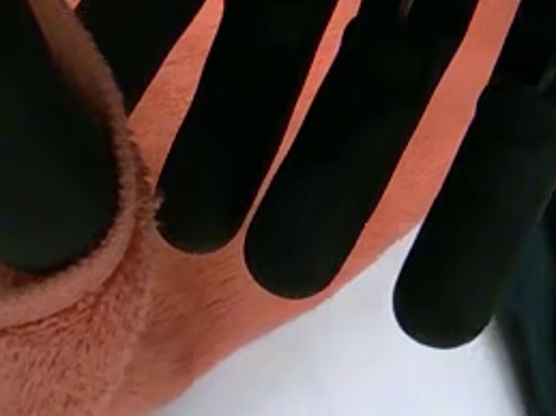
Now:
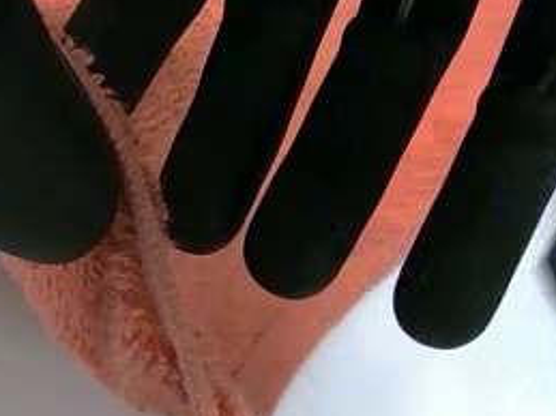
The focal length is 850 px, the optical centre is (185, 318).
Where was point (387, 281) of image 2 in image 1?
hidden
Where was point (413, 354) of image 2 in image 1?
hidden
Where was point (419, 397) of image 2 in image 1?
[317, 325]
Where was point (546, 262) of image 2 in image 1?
hidden
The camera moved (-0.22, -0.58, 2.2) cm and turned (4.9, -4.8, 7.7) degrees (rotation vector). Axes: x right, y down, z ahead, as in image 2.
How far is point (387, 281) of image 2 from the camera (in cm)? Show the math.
Same point in image 1: hidden, so can't triangulate
Depth by eye ~ 28.1 cm
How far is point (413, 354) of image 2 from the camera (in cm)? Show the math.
Same point in image 1: hidden, so can't triangulate
Depth by eye ~ 27.7 cm
